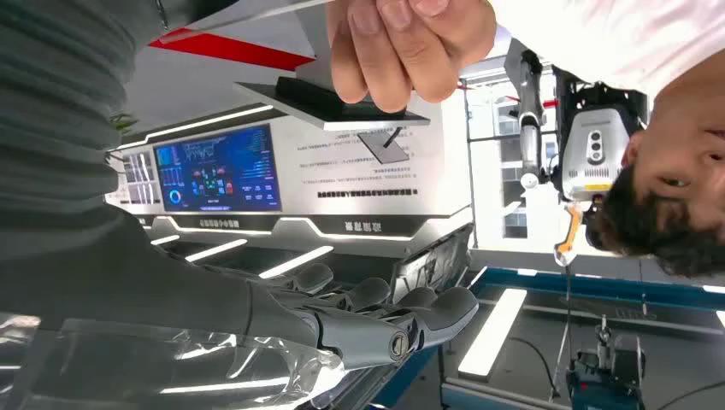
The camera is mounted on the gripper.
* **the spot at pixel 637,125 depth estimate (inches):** 60
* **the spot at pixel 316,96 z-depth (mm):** 887
